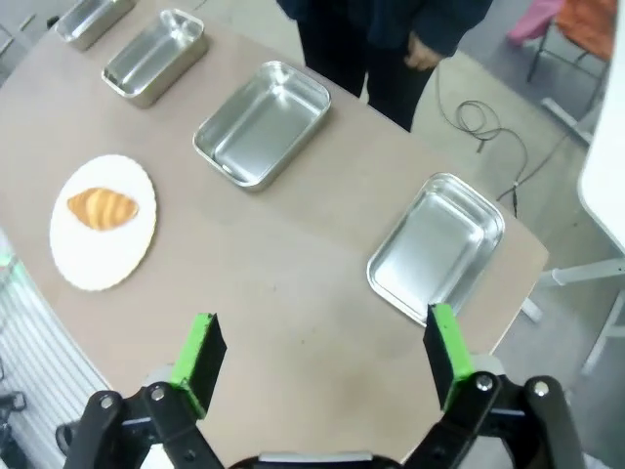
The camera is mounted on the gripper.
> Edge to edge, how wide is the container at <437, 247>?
12.9 cm
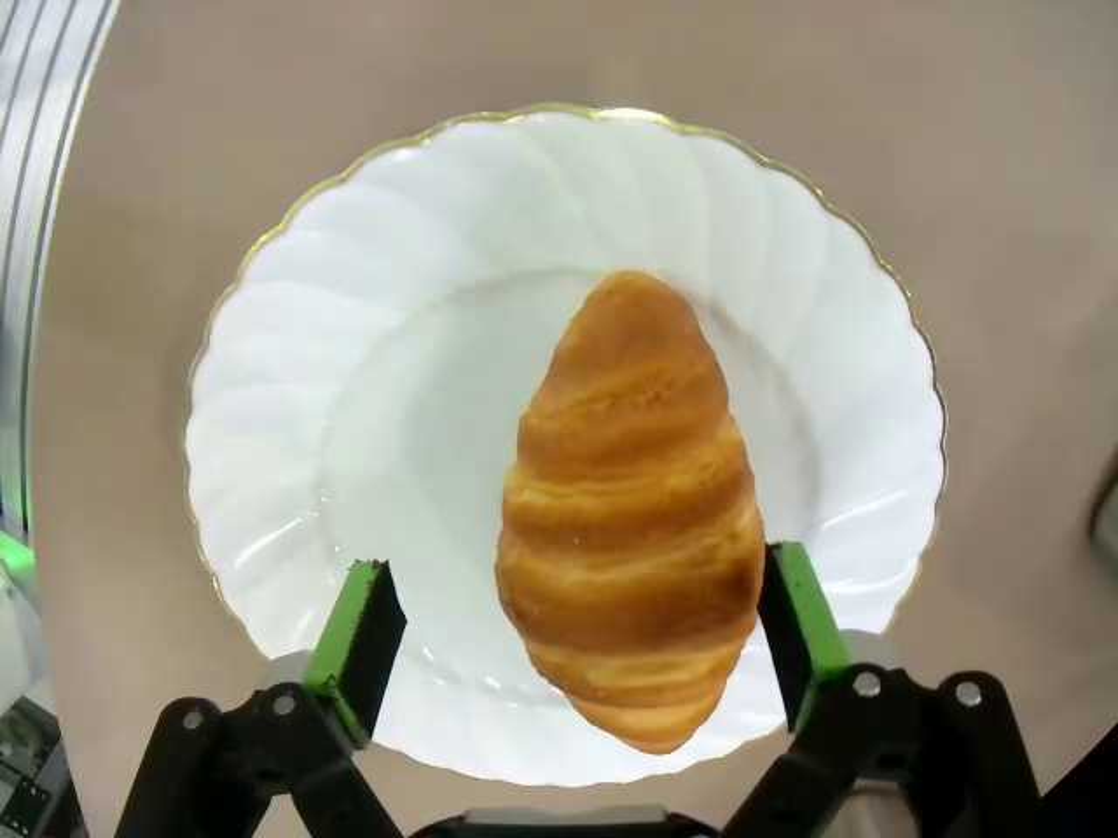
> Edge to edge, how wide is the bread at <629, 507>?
6.3 cm
